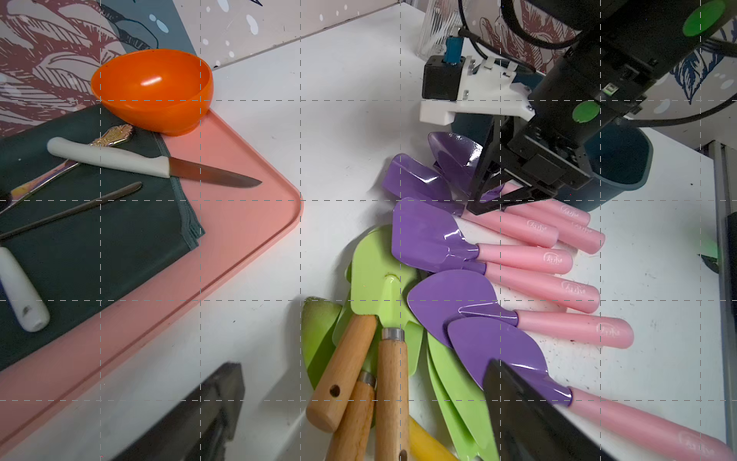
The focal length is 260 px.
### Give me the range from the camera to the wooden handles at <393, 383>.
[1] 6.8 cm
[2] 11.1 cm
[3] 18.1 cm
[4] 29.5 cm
3

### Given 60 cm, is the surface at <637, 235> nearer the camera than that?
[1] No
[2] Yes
2

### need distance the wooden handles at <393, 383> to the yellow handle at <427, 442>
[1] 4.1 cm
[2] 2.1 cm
1

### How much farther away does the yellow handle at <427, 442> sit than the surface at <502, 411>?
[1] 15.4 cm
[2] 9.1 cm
2

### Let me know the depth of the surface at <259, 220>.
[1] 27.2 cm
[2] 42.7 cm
1

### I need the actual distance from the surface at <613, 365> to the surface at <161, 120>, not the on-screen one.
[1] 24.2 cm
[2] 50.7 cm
2

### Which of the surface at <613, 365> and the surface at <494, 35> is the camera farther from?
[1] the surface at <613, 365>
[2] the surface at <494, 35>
2

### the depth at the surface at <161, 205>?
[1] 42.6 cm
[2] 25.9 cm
2

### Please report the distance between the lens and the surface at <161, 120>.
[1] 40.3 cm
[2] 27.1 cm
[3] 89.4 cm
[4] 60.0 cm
2

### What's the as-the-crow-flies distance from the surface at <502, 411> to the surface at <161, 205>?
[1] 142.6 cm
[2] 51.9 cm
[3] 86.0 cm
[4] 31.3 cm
4

